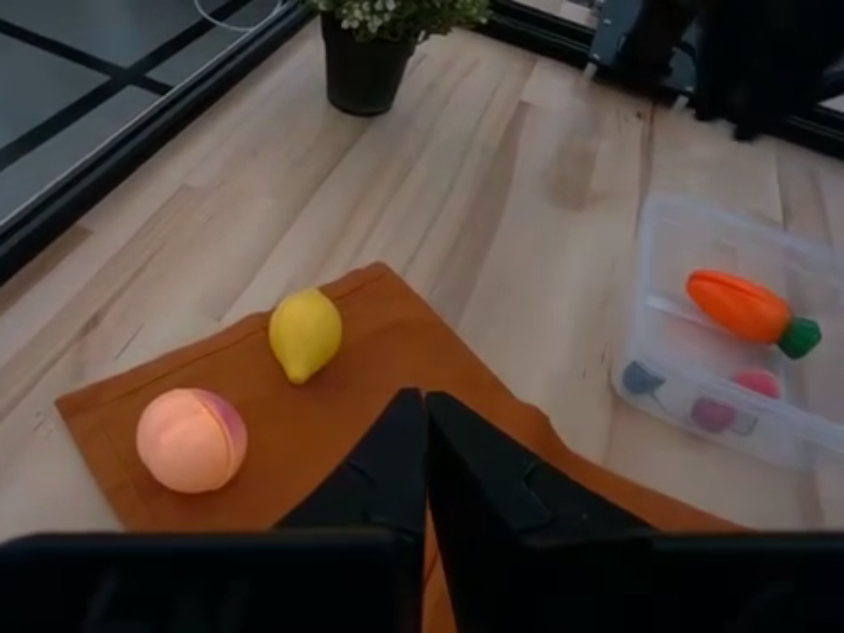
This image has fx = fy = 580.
the lemon grasp width: 45 mm.
grip width for the carrot: 38 mm.
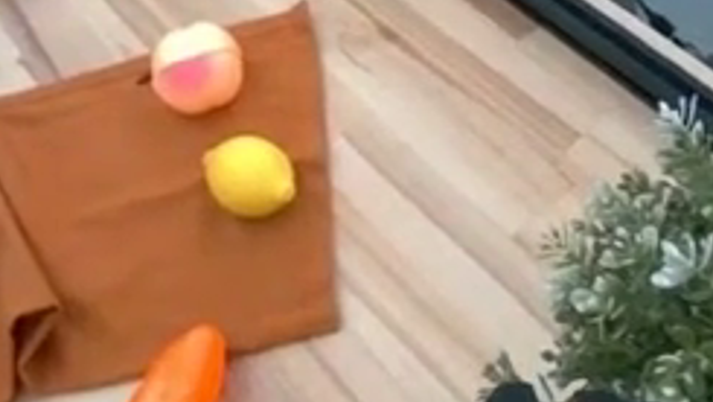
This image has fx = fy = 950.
the red-yellow round fruit grasp width: 51 mm.
